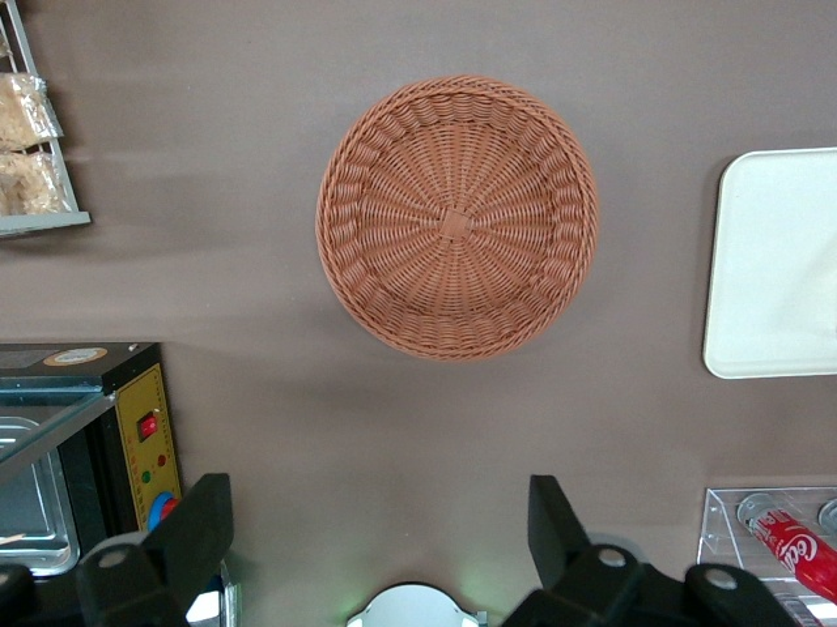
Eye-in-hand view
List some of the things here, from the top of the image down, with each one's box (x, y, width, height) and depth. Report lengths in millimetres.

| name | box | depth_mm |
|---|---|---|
| round wicker basket | [316, 76, 282, 285] | 566 |
| white rectangular tray | [704, 148, 133, 231] | 598 |
| packaged bread | [0, 153, 72, 63] | 540 |
| black toaster oven | [0, 342, 180, 234] | 516 |
| red soda bottle | [738, 492, 99, 110] | 551 |

